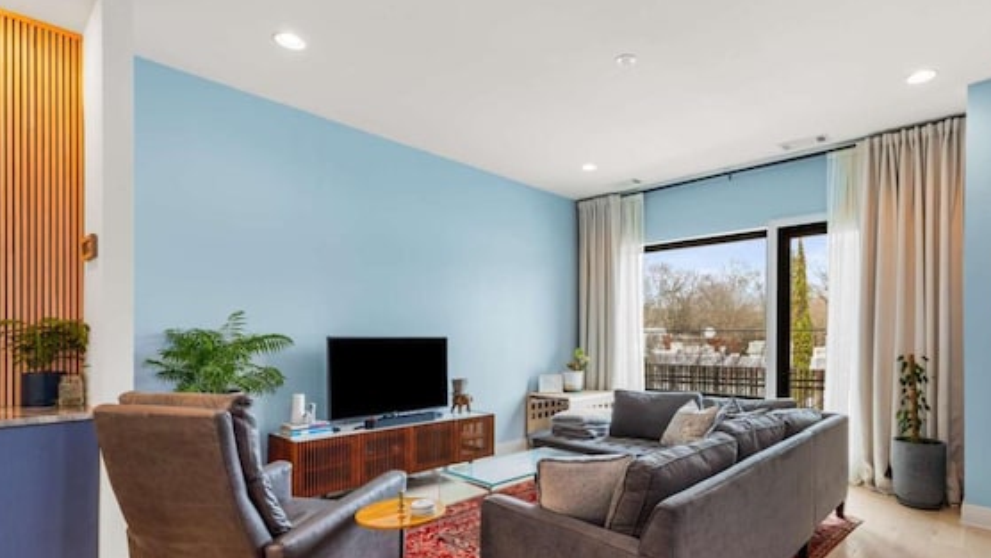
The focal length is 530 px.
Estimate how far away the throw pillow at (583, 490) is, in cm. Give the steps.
Edge pixels: (535, 482), (623, 482)
Real size ~ 32.6 cm
Size in pixels = 623 - 535 = 88 px
Depth = focal length * real size / size in pixels = 530 * 32.6 / 88 = 196.3 cm
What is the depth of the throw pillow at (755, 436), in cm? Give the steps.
Edge pixels: (715, 429), (785, 431)
Real size ~ 34.3 cm
Size in pixels = sqrt((785 - 715)**2 + (431 - 429)**2) = 70 px
Depth = focal length * real size / size in pixels = 530 * 34.3 / 70 = 259.7 cm
